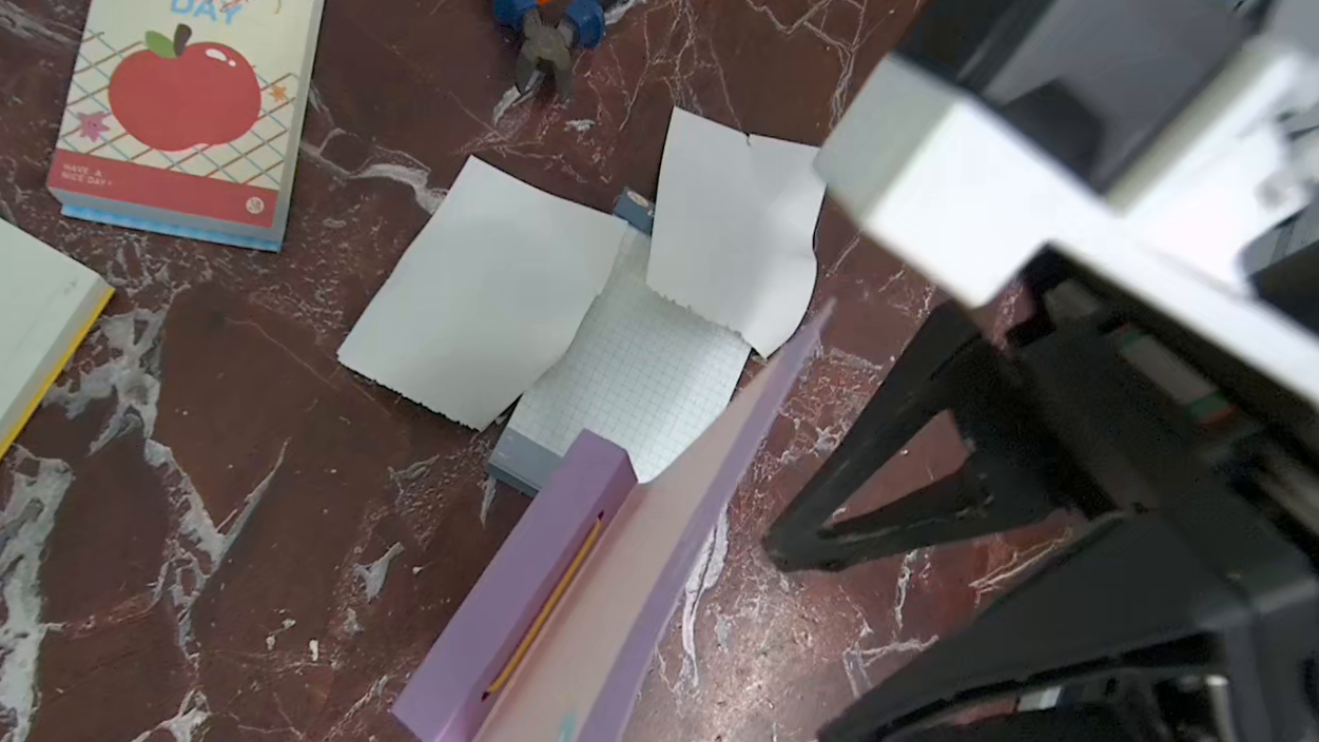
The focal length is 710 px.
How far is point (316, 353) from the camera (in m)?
0.324
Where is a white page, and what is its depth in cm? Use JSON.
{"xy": [474, 313], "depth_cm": 32.5}
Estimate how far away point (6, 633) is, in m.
0.282
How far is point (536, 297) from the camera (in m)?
0.329
